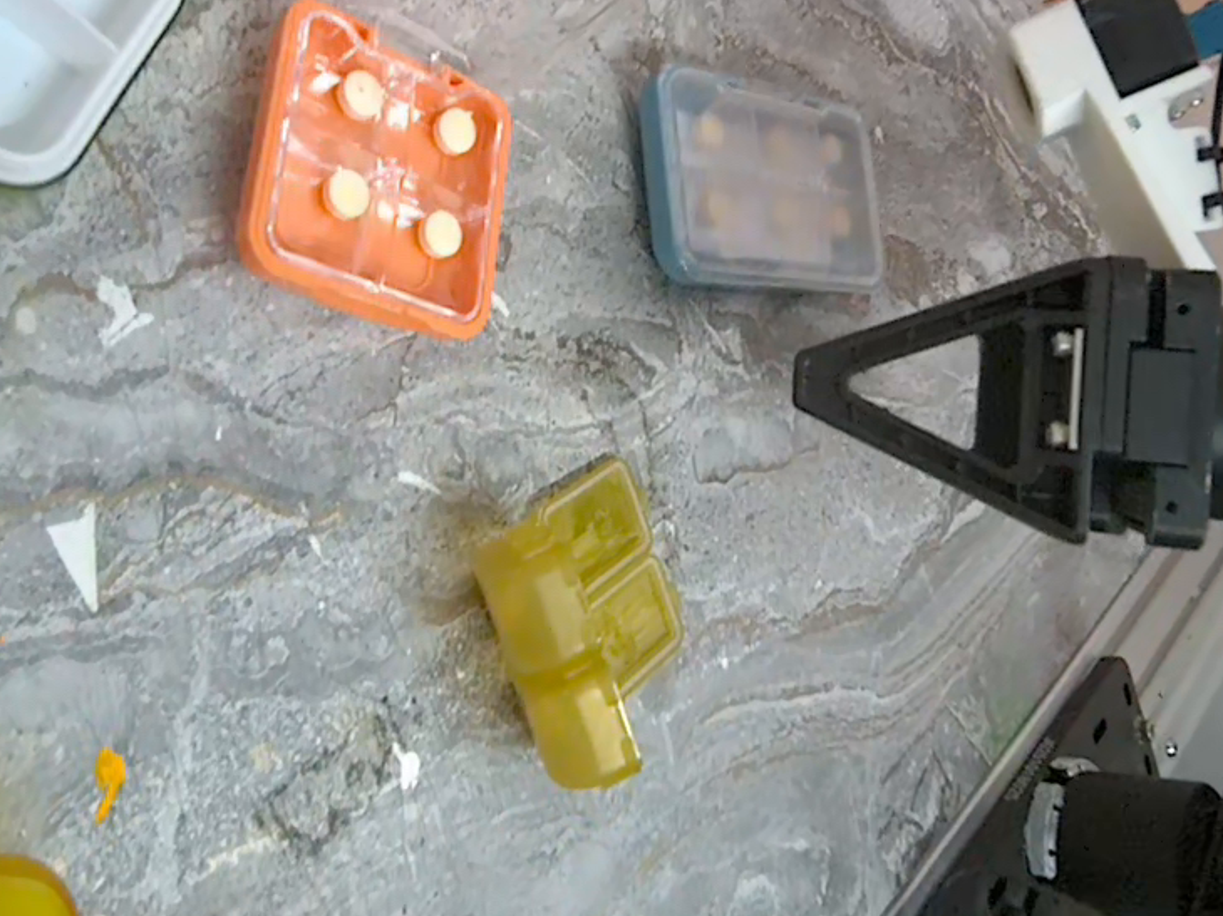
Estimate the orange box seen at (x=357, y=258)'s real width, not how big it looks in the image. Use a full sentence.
The real width of the orange box seen at (x=357, y=258) is roughly 2.6 in.
